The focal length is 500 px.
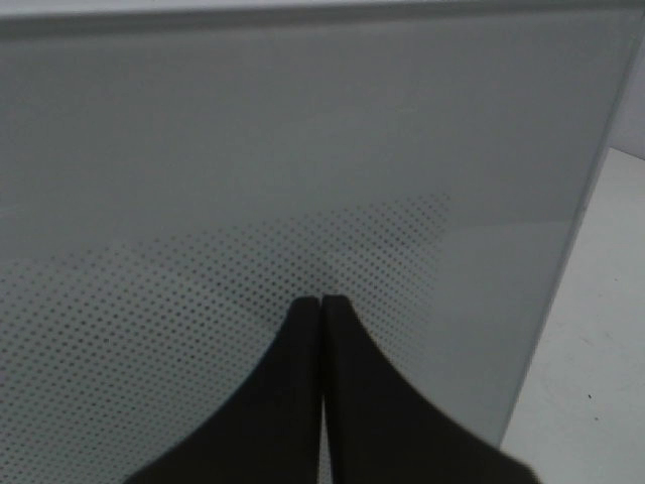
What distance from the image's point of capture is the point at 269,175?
0.366 feet

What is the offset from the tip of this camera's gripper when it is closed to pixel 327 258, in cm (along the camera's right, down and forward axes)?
(0.2, -2.2, 0.5)

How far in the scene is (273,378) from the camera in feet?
0.27

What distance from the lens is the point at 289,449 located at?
0.06 meters

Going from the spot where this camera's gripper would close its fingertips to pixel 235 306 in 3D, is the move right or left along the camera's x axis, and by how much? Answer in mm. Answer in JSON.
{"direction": "left", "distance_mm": 21}

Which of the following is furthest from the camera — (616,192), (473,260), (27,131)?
(616,192)

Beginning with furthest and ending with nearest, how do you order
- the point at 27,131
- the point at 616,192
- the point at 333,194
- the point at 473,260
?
the point at 616,192
the point at 473,260
the point at 333,194
the point at 27,131

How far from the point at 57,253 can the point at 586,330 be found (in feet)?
1.21

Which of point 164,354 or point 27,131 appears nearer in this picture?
point 27,131

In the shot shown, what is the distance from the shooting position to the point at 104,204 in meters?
0.10

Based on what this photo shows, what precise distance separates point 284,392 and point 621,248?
46.6cm

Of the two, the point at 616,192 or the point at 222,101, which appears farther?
the point at 616,192

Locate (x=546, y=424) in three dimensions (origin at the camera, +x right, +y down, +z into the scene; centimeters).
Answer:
(13.6, 12.3, 30.2)

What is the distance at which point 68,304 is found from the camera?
0.11m

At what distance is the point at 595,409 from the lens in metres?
0.31

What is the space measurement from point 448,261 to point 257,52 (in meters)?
0.08

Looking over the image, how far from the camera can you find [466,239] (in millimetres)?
138

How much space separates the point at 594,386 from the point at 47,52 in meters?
0.35

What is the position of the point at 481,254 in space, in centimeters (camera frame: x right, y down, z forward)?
(4.6, 1.0, 14.2)

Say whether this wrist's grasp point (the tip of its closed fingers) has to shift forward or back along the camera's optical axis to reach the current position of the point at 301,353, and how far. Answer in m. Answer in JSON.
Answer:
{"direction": "back", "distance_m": 0.030}

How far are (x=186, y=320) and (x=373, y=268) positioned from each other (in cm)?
4.9

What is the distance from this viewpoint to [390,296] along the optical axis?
0.14 meters

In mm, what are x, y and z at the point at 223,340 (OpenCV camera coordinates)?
(-24, 30, 125)

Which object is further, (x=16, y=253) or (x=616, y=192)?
(x=616, y=192)

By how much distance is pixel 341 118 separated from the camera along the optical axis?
111mm

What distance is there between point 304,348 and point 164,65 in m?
0.06

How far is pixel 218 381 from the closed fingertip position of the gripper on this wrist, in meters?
0.03
